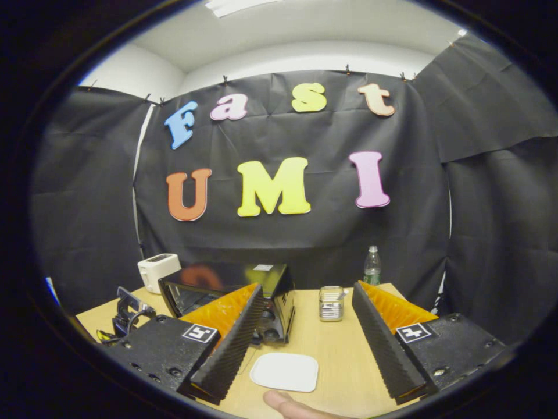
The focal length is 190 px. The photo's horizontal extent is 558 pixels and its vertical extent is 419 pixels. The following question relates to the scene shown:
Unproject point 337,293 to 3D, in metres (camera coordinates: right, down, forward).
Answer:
(0.170, 0.289, 0.496)

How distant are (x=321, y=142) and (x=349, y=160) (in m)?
0.190

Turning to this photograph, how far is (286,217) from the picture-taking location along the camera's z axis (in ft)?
2.896

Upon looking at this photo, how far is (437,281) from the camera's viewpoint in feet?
2.145

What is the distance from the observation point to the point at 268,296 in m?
0.341

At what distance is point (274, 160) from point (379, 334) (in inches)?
37.48

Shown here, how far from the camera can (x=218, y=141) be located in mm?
1002

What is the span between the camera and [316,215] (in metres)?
0.849

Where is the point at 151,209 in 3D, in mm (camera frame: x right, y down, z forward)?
(-846, -9, 1015)

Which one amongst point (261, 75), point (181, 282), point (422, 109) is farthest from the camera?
point (261, 75)

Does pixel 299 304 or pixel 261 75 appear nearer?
pixel 299 304

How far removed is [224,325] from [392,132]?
1.066 metres

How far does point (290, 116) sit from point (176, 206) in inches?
34.50

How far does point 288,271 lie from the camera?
53.5cm

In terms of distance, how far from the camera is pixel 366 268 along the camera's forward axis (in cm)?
57.1

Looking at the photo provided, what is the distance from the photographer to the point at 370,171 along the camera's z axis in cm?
79.6

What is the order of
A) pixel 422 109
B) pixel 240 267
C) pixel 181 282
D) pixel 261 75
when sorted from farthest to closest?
pixel 261 75
pixel 422 109
pixel 240 267
pixel 181 282

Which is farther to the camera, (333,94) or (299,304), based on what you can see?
(333,94)

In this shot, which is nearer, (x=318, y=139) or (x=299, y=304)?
(x=299, y=304)

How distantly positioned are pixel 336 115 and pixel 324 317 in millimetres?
1090

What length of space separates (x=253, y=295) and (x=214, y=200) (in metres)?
0.893

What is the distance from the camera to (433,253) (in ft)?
2.196

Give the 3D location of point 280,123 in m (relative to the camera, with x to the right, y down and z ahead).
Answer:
(-0.008, -0.551, 0.953)
